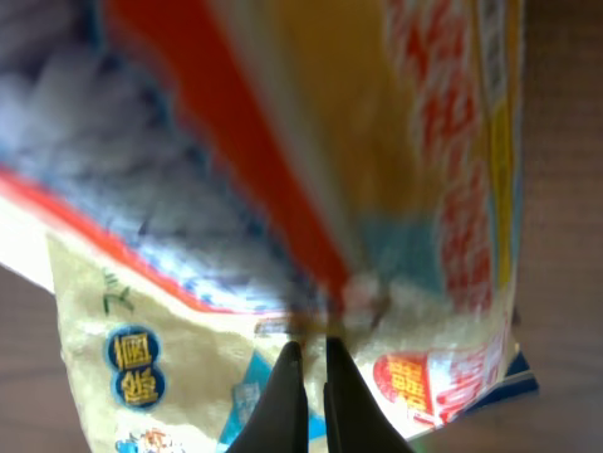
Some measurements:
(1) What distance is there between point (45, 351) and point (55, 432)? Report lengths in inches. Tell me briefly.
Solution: Around 2.9 inches.
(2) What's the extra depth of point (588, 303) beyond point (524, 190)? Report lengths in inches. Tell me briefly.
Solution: Around 1.0 inches deeper.
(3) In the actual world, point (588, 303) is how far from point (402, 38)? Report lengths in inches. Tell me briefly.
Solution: roughly 4.1 inches
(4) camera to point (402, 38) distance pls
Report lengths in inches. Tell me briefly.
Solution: 2.8 inches from the camera.
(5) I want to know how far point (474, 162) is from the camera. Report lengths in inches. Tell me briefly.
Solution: 3.4 inches, roughly.
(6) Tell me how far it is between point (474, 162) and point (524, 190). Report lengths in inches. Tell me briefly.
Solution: Approximately 0.9 inches.
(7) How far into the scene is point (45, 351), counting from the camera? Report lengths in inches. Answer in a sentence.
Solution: Point (45, 351) sits about 5.9 inches away.
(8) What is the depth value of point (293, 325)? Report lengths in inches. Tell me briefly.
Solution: 3.8 inches from the camera.
